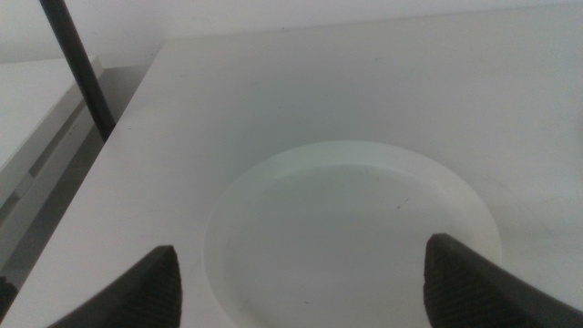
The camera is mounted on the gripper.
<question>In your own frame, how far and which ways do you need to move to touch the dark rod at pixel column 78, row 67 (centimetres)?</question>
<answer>20.3 to the left, 1.8 up and 29.7 forward</answer>
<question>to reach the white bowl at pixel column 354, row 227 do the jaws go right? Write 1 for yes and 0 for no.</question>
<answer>1</answer>
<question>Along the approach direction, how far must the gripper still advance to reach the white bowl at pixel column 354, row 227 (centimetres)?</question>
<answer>15.2</answer>
